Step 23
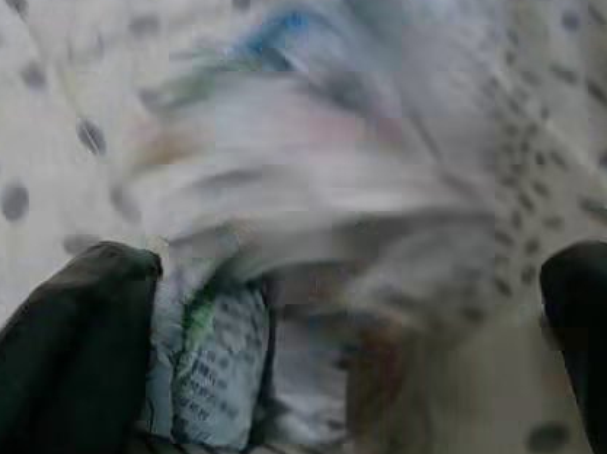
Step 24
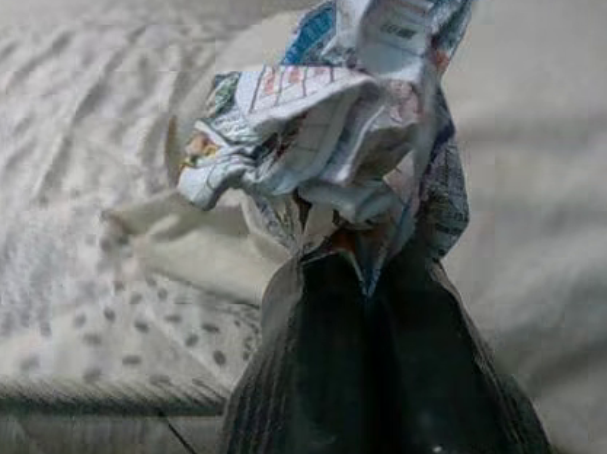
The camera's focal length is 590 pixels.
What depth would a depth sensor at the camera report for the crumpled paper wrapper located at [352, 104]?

Roughly 3 inches.

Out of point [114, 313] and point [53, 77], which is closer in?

The nearer one is point [114, 313].

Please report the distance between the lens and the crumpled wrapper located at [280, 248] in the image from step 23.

3 inches, roughly.

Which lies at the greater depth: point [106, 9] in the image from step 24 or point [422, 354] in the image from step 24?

I think point [106, 9] in the image from step 24.

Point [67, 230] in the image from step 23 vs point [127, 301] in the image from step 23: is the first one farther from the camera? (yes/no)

Yes.

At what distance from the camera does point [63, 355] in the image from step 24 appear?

11 inches or so.

